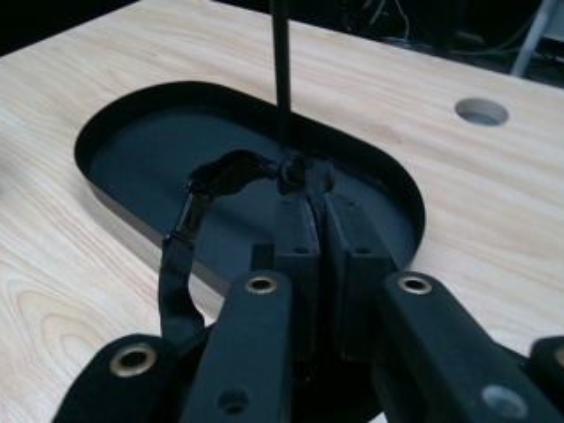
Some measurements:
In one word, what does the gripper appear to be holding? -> Strap
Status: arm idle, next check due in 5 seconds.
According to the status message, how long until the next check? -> 5 seconds
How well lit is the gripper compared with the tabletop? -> The gripper is dark and shadowy, while the tabletop is brighter.
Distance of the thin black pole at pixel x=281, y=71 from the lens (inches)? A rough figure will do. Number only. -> 11
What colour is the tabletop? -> The tabletop is a pale, light brown wood colour.
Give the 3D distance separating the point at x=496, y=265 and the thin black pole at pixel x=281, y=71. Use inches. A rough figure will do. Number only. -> 8
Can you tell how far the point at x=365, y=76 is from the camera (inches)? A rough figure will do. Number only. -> 17
